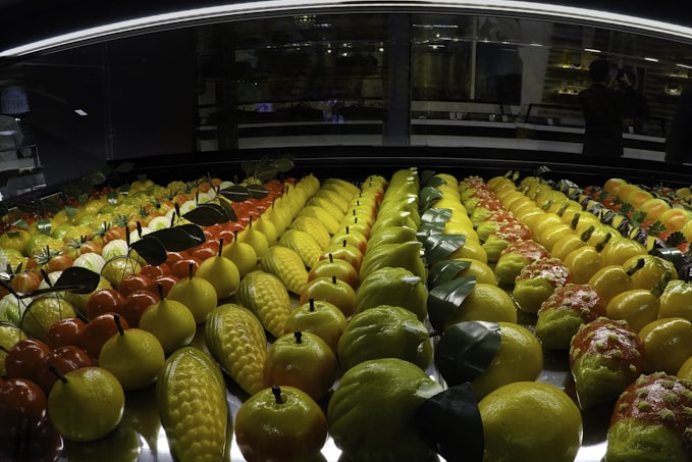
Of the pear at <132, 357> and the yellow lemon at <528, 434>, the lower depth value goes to the yellow lemon.
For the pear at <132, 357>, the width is 4.0 cm.
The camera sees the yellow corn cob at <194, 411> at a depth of 46.9 cm.
